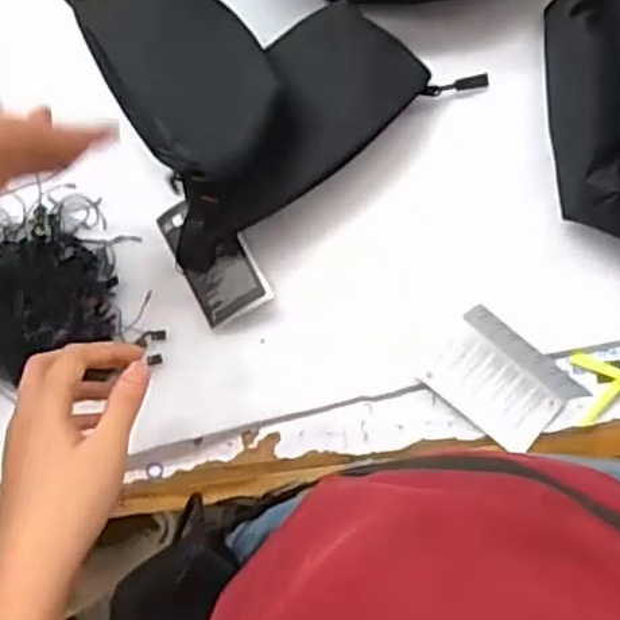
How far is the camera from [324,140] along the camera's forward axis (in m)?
0.523

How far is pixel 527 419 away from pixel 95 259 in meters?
0.329

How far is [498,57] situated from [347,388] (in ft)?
0.835

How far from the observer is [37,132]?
424mm

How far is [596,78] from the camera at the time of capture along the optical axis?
473 millimetres

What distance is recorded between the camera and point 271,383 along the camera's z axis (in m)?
0.553

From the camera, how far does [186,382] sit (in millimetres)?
558

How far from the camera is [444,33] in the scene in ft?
1.730

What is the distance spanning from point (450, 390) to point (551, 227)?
13.1cm

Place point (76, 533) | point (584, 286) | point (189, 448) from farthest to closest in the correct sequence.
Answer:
1. point (189, 448)
2. point (584, 286)
3. point (76, 533)

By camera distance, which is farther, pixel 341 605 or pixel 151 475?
pixel 151 475

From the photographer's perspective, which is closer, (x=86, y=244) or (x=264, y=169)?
(x=264, y=169)

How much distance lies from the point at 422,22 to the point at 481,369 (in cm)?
24.6

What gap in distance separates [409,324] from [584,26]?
0.227m

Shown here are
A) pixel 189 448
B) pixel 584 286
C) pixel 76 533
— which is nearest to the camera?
pixel 76 533

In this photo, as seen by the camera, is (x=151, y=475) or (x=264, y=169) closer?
(x=264, y=169)

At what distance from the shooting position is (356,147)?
532 millimetres

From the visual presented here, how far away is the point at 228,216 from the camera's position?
53.9cm

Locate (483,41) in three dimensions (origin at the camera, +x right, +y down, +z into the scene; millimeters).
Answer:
(122, -189, 524)

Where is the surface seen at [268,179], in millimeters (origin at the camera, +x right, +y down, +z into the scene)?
(-26, -86, 509)

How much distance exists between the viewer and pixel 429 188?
531mm

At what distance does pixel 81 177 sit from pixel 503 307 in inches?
12.87

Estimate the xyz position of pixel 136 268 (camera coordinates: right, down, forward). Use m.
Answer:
(-0.125, -0.031, 0.572)
